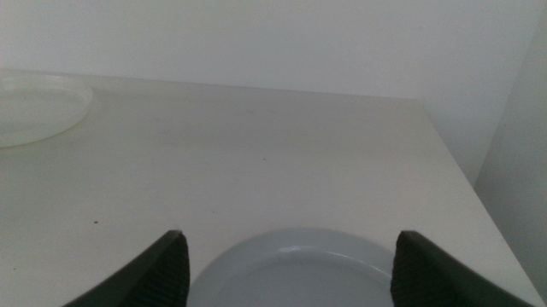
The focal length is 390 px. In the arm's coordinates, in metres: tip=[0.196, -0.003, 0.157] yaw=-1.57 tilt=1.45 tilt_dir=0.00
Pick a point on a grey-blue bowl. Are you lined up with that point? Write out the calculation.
Grey-blue bowl: at (298, 273)
Spot straight below the gripper: below the picture
Offset right in the picture ~ 0.015 m
Offset up in the picture ~ 0.134 m
Picture right, in the arm's axes = (cos(yaw), sin(yaw)) = (cos(-1.57), sin(-1.57)) = (0.001, -1.000)
Picture up, in the arm's axes = (-sin(yaw), cos(yaw)) = (1.000, 0.001)
Move = offset right * picture right + offset up * picture up = 0.015 * (0.001, -1.000) + 0.134 * (1.000, 0.001) = (0.134, -0.015) m
New position = tip + move = (0.196, -0.003) + (0.134, -0.015) = (0.330, -0.018) m
Length of the move = sqrt(0.134**2 + (-0.015)**2) = 0.135 m
Lined up (within 0.02 m)? 0.135 >= 0.02, so no
